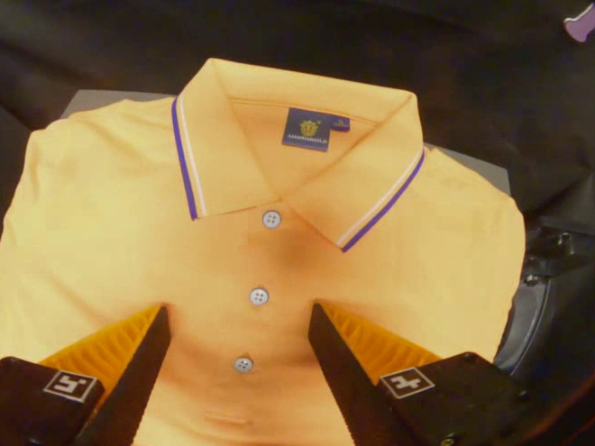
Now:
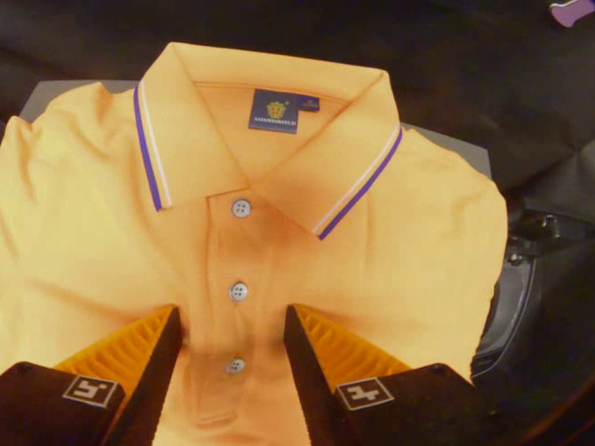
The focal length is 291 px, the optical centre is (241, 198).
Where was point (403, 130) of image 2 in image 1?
[427, 149]
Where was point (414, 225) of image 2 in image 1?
[435, 240]
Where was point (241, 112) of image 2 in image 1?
[275, 129]
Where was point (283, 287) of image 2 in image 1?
[304, 295]
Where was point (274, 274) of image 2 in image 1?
[296, 282]
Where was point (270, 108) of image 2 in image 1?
[303, 126]
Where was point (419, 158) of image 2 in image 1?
[442, 175]
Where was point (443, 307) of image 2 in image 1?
[461, 322]
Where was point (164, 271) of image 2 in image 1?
[189, 276]
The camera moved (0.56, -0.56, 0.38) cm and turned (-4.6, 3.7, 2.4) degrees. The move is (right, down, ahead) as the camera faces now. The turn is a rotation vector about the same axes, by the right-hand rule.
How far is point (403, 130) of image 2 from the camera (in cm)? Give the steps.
In image 1: (427, 149)
Lens distortion: too large to triangulate
Estimated depth ≈ 15.8 cm
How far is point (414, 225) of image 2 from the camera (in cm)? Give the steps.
In image 1: (435, 240)
Lens distortion: too large to triangulate
Estimated depth ≈ 14.1 cm
